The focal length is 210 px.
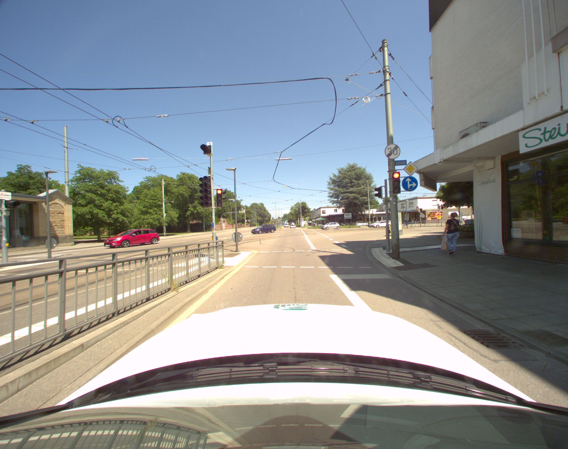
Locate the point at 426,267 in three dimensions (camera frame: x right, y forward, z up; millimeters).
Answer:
(4213, 6478, -1342)

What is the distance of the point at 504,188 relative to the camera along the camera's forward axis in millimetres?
6996

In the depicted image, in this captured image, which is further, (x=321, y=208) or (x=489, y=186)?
(x=321, y=208)

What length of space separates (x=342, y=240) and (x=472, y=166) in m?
10.5

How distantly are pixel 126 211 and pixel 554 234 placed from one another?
35.4 metres

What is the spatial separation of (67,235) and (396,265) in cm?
2910

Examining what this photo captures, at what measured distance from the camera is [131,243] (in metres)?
17.9

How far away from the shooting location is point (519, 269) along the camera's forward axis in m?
5.40

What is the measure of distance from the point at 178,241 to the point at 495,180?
24797 mm

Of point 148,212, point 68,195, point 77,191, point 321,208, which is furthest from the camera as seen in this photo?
point 321,208

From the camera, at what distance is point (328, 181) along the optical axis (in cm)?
6553

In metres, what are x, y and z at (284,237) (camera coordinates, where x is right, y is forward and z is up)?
(-0.38, 23.39, -1.54)

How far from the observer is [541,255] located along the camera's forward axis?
19.8 ft

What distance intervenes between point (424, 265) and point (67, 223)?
1183 inches

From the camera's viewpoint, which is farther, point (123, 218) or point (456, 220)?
point (123, 218)

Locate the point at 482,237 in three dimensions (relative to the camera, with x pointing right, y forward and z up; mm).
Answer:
(7058, 7709, -521)

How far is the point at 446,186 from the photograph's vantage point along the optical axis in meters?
14.4

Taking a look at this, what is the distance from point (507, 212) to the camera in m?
6.89

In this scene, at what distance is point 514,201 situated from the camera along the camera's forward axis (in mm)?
7044

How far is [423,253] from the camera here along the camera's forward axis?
8.74 metres

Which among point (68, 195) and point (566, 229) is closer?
point (566, 229)

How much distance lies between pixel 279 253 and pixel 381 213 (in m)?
66.0

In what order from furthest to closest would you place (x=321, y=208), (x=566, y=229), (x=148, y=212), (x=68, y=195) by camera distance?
(x=321, y=208) → (x=148, y=212) → (x=68, y=195) → (x=566, y=229)
